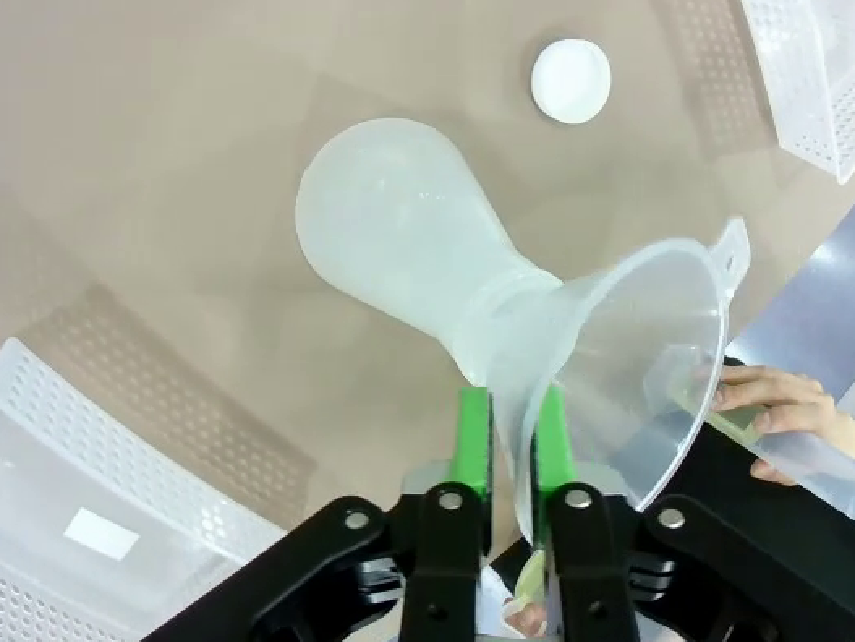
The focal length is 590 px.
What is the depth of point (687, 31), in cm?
38.8
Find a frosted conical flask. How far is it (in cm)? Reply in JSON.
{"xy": [394, 221], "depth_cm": 24.8}
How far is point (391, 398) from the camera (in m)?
0.393
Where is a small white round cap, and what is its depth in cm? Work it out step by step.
Position in the image: (569, 80)
Endpoints: (570, 39), (570, 124)
Size in pixels = 124 - 39 = 85 px
Actual size ≈ 5.4 cm
Distance = focal length × actual size / size in pixels = 590 × 5.4 / 85 = 37.5 cm
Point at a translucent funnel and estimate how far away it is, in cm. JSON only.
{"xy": [650, 352], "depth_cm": 18.1}
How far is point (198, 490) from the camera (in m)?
0.331
